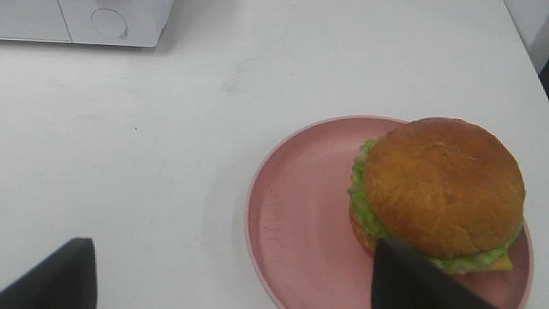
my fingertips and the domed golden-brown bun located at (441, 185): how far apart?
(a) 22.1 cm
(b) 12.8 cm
(a)
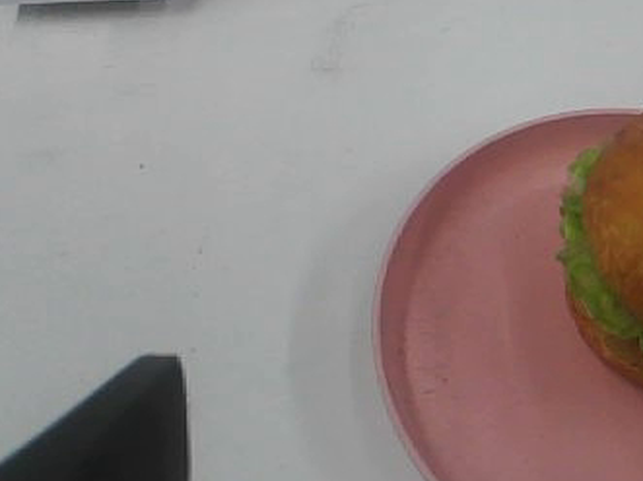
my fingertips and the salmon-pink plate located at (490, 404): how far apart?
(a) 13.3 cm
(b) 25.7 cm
(b)
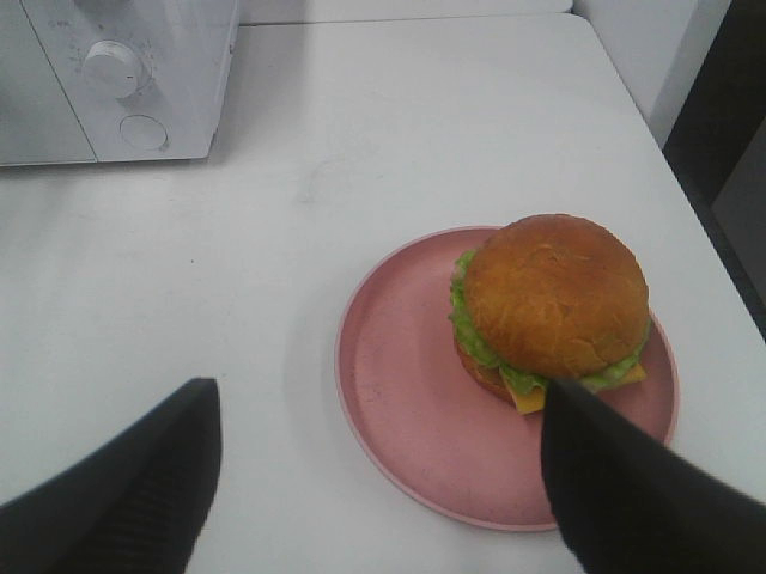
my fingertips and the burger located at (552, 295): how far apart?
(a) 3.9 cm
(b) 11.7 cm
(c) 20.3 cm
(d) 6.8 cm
(c)
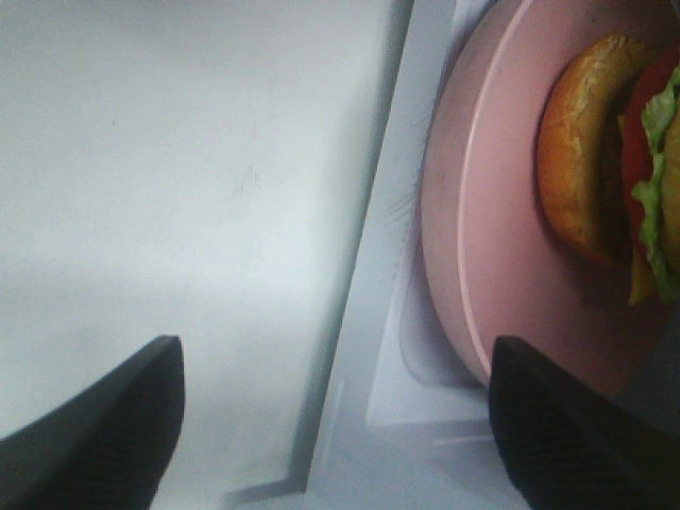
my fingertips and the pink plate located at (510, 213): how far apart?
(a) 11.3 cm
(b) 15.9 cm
(b)
